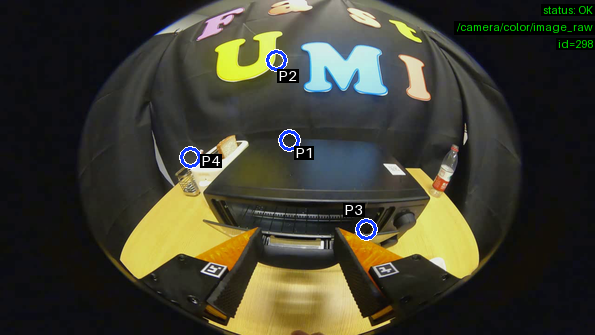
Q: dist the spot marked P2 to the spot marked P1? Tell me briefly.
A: Around 466 millimetres.
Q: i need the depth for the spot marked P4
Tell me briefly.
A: Around 673 millimetres.
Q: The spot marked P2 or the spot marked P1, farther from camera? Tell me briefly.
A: I think the spot marked P2.
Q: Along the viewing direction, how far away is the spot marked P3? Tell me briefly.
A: 235 millimetres or so.
